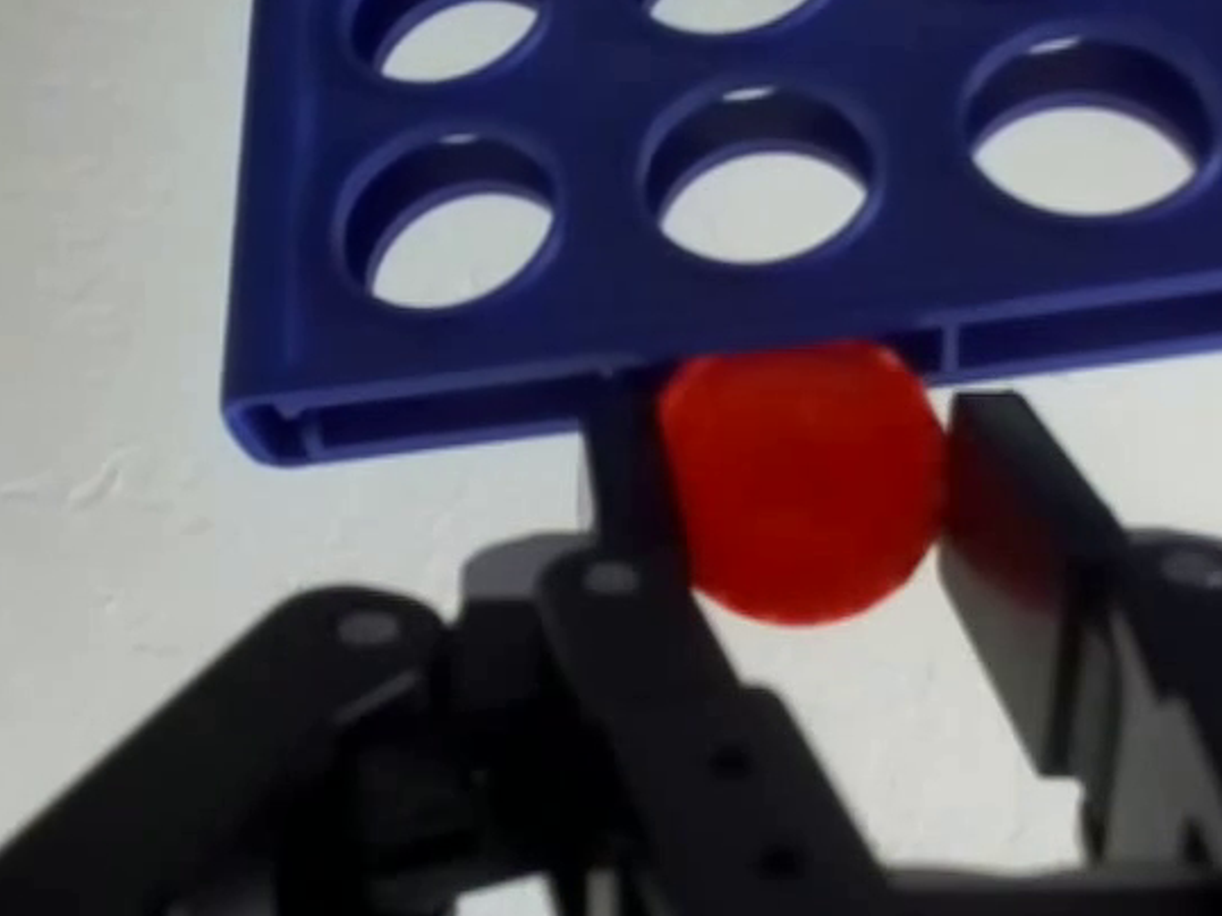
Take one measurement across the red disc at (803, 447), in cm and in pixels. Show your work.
True span ≈ 2.7 cm
Edges: (793, 350), (822, 625)
Span in the image = √((822 − 793)² + (625 − 350)²) = 277 px
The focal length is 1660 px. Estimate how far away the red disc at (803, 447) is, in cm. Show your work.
Distance = focal length × true span / span in the image = 1660 × 2.7 / 277 = 16.2 cm
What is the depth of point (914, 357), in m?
0.17
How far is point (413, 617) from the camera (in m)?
0.12
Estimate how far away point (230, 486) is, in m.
0.31
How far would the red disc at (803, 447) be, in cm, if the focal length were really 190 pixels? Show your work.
Distance = focal length × true span / span in the image = 190 × 2.7 / 277 = 1.9 cm
